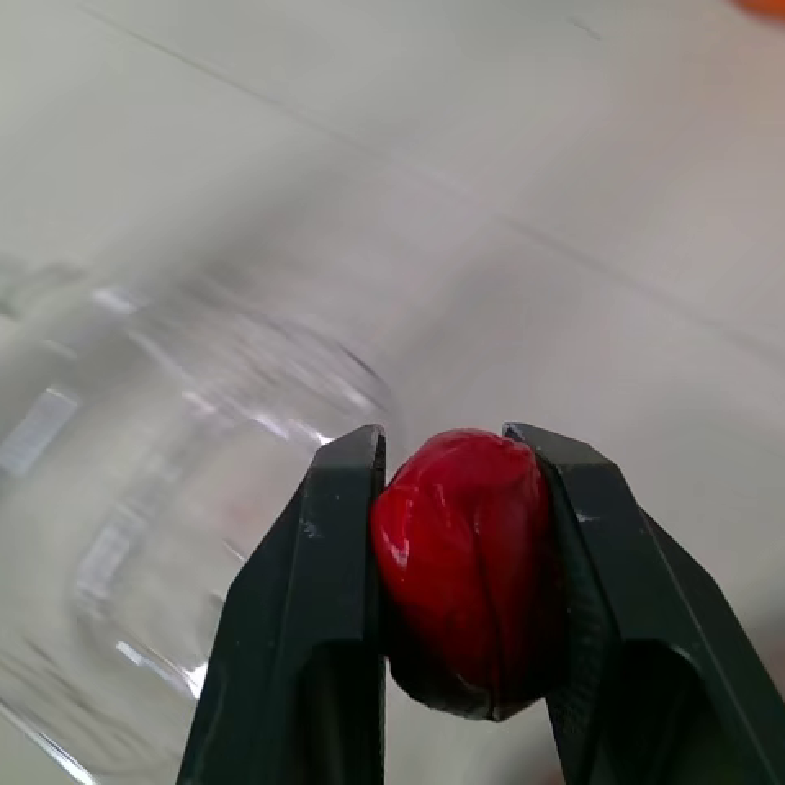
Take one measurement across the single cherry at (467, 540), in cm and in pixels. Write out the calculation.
Physical size ~ 3.1 cm
Endpoints: (456, 430), (487, 718)
Size in pixels = sqrt((487 - 456)**2 + (718 - 430)**2) = 290 px
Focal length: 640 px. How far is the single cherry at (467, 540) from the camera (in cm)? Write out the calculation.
Depth = focal length * physical size / size in pixels = 640 * 3.1 / 290 = 6.8 cm
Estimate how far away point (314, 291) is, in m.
0.34
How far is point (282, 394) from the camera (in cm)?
31.5
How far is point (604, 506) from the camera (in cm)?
6.8
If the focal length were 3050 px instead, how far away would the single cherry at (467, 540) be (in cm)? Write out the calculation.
Depth = focal length * physical size / size in pixels = 3050 * 3.1 / 290 = 32.6 cm
